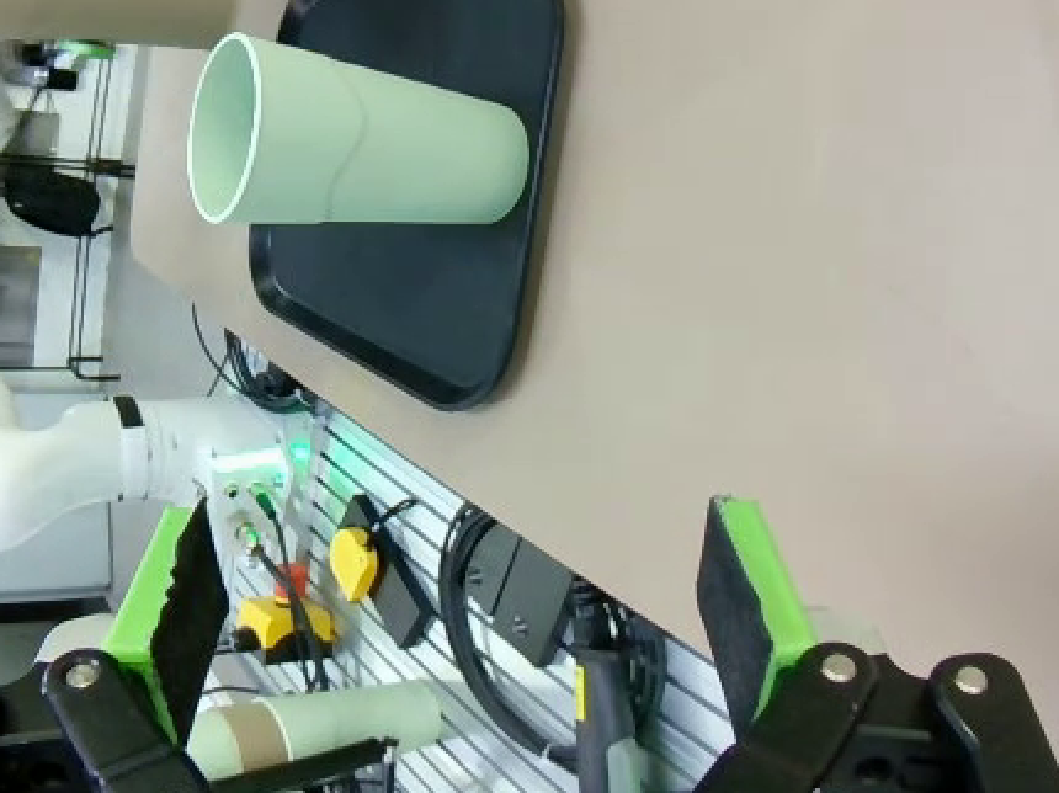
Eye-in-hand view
the mint cup long side (cm)	17.0
the mint cup or the tray farther away	tray
width of the mint cup in scene (cm)	7.2
